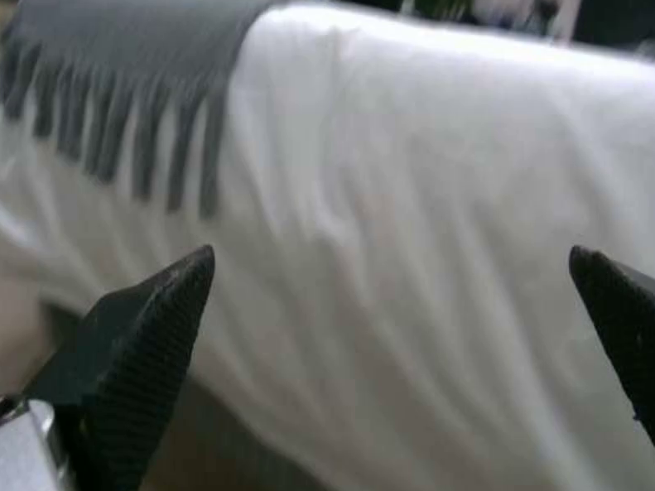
For this image, is the camera closer to the surface at 259,81 or not, when compared with the surface at 494,124? Answer: no
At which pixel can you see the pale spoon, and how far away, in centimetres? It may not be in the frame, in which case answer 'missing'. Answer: missing
Distance of the surface at 326,170 from the lens? Give it in centimetres. Round it. Answer: roughly 31 centimeters
